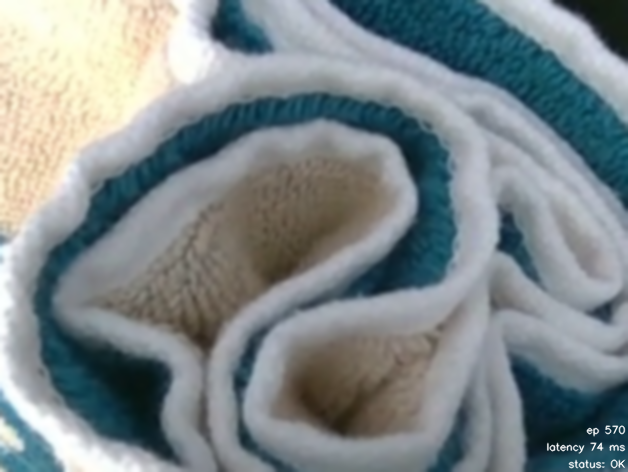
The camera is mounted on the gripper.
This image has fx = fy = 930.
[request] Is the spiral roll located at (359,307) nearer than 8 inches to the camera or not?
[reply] Yes.
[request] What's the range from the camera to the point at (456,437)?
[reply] About 3.4 inches.
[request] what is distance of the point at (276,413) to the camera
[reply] About 3.3 inches.
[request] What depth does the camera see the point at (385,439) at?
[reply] About 3.3 inches.
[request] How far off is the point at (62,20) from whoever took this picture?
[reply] About 4.9 inches.
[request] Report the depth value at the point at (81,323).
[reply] About 3.5 inches.
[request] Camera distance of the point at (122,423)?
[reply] About 3.4 inches.
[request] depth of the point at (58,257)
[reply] About 3.6 inches.
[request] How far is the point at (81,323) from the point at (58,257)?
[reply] About 0.3 inches.
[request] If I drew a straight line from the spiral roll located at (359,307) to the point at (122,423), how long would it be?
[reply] About 1.0 inches.
